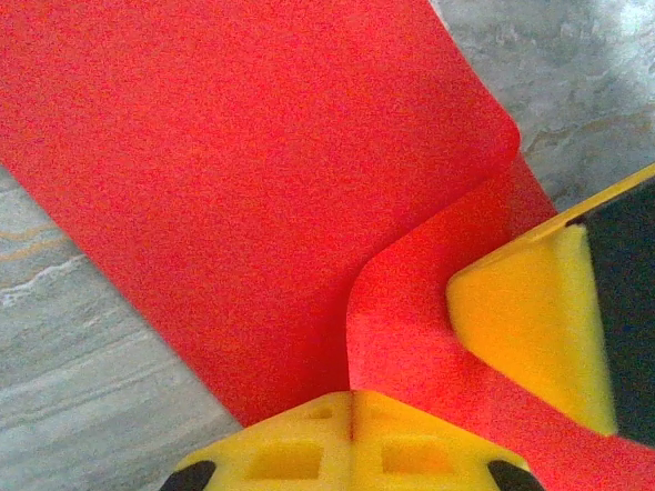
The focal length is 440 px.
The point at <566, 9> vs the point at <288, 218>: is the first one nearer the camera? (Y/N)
N
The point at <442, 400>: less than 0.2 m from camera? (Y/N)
Y
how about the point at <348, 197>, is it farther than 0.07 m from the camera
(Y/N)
Y
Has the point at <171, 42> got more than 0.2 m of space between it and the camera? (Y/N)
N
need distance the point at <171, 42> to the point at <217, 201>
approx. 0.032 m
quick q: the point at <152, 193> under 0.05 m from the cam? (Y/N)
N
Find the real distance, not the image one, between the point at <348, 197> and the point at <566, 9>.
approx. 0.088 m
